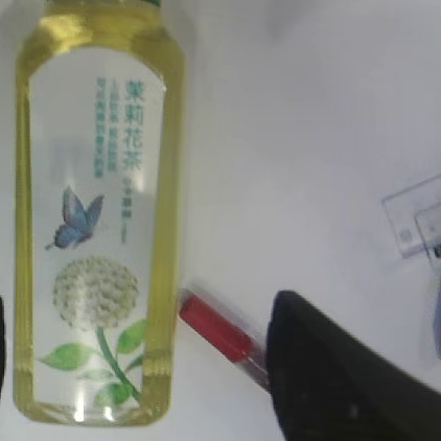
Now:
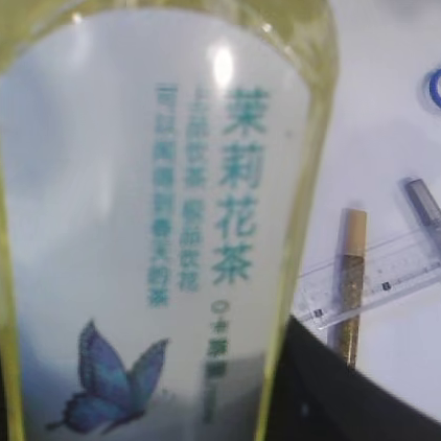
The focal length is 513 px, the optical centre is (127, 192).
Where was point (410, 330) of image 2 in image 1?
out of view
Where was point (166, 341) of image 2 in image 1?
moved
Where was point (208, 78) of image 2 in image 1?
moved
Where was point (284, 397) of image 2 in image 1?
on the gripper
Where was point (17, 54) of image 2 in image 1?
moved
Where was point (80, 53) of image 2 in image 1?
moved
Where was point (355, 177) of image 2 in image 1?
out of view
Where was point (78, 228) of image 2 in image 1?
moved
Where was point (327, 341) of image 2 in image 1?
[439, 277]
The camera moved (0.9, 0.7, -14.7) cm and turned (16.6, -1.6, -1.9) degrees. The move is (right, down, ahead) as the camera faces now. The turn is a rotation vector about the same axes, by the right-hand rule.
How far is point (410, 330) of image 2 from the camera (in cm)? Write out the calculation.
Same point in image 1: out of view, so can't triangulate
Depth: about 36.2 cm
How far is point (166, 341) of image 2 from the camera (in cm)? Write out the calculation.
Same point in image 1: it moved, so can't triangulate
Depth: about 7.5 cm
